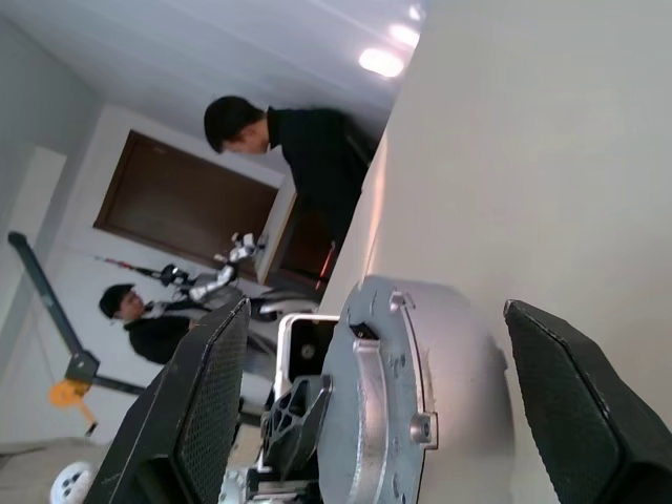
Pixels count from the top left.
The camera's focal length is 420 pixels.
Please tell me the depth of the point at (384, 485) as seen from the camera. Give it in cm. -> 10.4 centimeters
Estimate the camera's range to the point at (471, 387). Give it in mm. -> 96 millimeters
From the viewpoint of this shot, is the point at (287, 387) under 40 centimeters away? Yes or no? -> yes
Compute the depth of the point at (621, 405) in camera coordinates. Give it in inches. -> 2.7 inches
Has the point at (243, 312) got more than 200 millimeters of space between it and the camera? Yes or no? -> no
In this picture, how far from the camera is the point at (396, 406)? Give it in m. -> 0.103 meters
